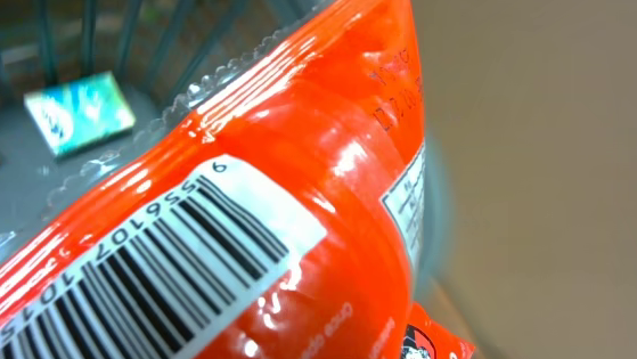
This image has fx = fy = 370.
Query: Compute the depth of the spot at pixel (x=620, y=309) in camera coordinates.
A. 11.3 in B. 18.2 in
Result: B.
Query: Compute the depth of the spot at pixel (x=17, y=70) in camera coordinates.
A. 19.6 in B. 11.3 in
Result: B.
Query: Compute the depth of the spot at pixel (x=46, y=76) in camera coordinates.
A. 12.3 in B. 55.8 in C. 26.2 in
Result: A.
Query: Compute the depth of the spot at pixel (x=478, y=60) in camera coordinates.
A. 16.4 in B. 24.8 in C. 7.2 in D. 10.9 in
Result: A.
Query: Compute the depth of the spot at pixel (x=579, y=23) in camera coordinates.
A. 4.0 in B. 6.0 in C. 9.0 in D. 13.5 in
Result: D.
